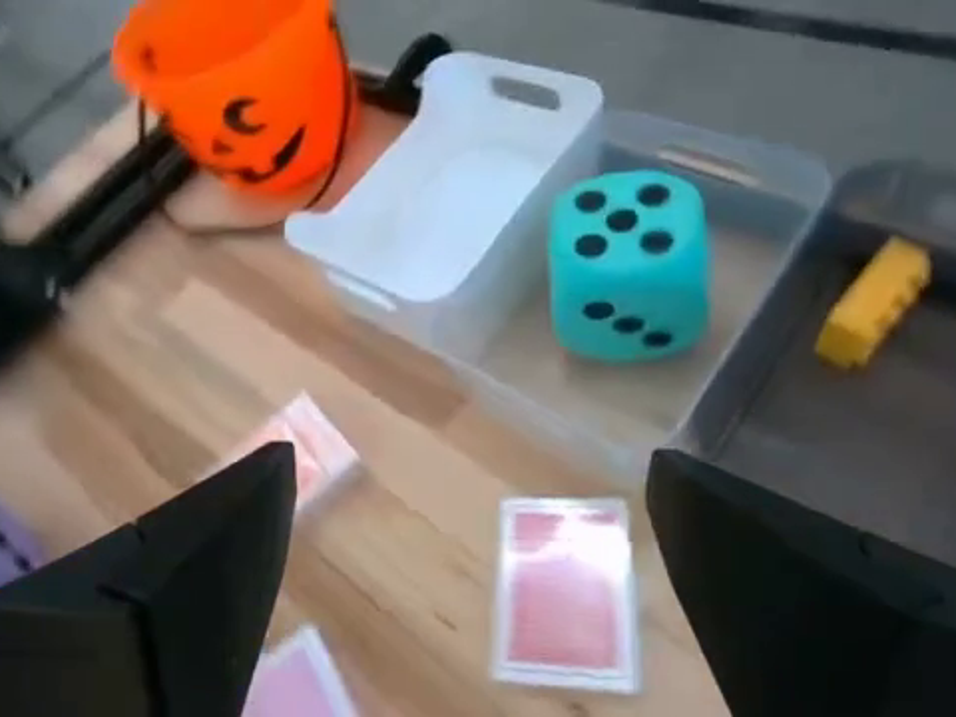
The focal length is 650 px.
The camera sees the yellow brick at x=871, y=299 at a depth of 33.4 cm.
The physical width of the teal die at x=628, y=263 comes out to 8.0 cm.
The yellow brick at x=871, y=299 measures 3.4 cm across.
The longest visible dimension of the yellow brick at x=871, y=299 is 7.6 cm.
